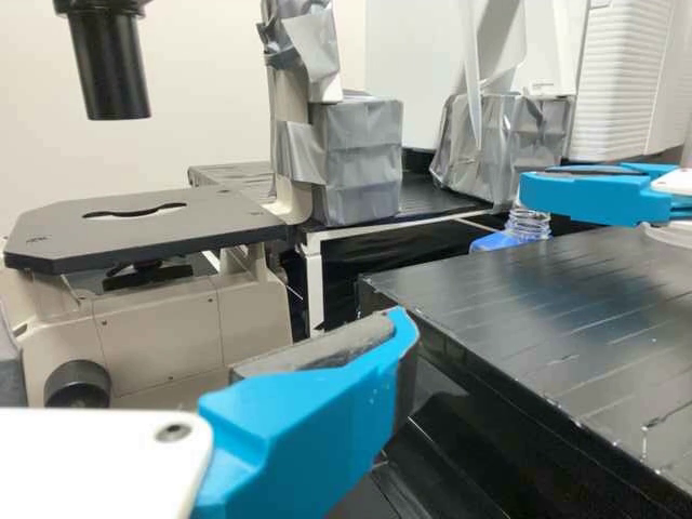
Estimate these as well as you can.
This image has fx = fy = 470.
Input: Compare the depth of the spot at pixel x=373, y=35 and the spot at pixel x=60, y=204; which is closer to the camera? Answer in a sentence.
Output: In the depth comparison of the spot at pixel x=373, y=35 and the spot at pixel x=60, y=204, the closer one is the spot at pixel x=60, y=204.
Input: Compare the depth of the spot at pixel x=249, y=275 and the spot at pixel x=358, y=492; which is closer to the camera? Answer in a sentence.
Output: In the depth comparison of the spot at pixel x=249, y=275 and the spot at pixel x=358, y=492, the closer one is the spot at pixel x=358, y=492.
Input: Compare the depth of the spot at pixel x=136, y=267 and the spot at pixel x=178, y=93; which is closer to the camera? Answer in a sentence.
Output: In the depth comparison of the spot at pixel x=136, y=267 and the spot at pixel x=178, y=93, the closer one is the spot at pixel x=136, y=267.
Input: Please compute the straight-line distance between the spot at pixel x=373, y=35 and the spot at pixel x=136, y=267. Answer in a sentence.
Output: The straight-line distance between the spot at pixel x=373, y=35 and the spot at pixel x=136, y=267 is 0.526 m.
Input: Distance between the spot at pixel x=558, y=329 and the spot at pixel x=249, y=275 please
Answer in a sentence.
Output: The actual distance between the spot at pixel x=558, y=329 and the spot at pixel x=249, y=275 is close to 0.255 m.
